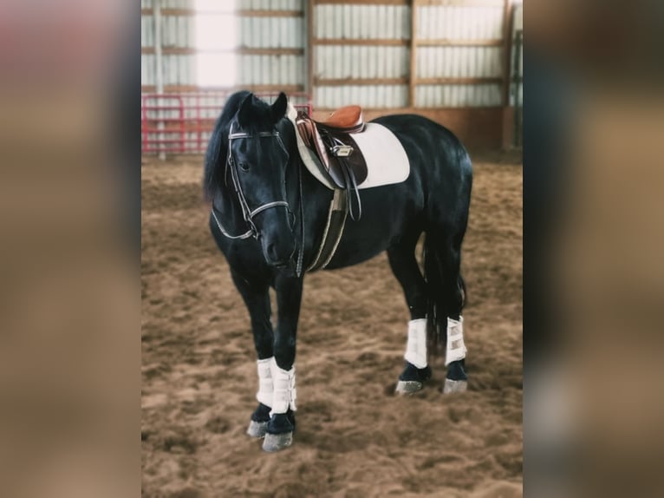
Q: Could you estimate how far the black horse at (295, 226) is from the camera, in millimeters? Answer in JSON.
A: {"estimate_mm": 3963}
